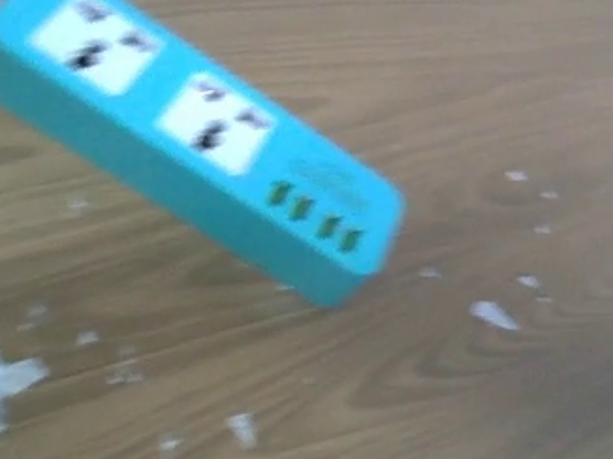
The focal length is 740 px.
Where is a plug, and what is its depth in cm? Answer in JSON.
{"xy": [72, 57], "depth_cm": 25.0}
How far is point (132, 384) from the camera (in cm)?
24.1
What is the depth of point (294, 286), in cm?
28.8
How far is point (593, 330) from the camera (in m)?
0.372
